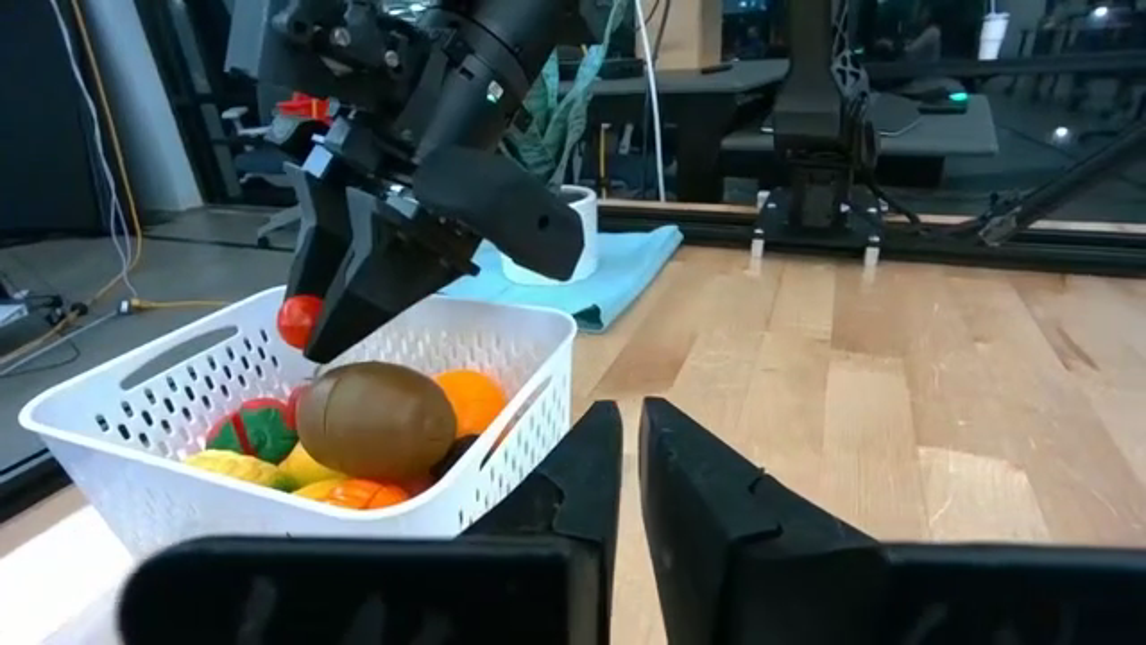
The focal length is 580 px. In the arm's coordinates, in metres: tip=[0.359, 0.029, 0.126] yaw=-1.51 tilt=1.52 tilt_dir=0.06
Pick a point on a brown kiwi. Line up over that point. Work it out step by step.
Brown kiwi: at (373, 421)
Spot straight below the gripper: below the image
Offset right in the image ≈ -0.089 m
Offset up in the image ≈ 0.094 m
Image right, in the arm's axes = (cos(yaw), sin(yaw)) = (cos(-1.51), sin(-1.51)) = (0.061, -0.998)
Image up, in the arm's axes = (-sin(yaw), cos(yaw)) = (0.998, 0.061)
Move = offset right × image right + offset up × image up = -0.089 × (0.061, -0.998) + 0.094 × (0.998, 0.061) = (0.088, 0.095) m
New position = tip + move = (0.359, 0.029) + (0.088, 0.095) = (0.447, 0.124) m
Length of the move = √(0.088² + 0.095²) = 0.129 m
Lined up before the move (within 0.02 m)? 0.129 ≥ 0.02, so no
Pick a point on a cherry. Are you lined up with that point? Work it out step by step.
Cherry: at (301, 321)
Spot straight below the gripper: below the image
Offset right in the image ≈ -0.130 m
Offset up in the image ≈ 0.135 m
Image right, in the arm's axes = (cos(yaw), sin(yaw)) = (cos(-1.51), sin(-1.51)) = (0.061, -0.998)
Image up, in the arm's axes = (-sin(yaw), cos(yaw)) = (0.998, 0.061)
Move = offset right × image right + offset up × image up = -0.130 × (0.061, -0.998) + 0.135 × (0.998, 0.061) = (0.127, 0.138) m
New position = tip + move = (0.359, 0.029) + (0.127, 0.138) = (0.486, 0.167) m
Length of the move = √(0.127² + 0.138²) = 0.188 m
Lined up (within 0.02 m)? 0.188 ≥ 0.02, so no
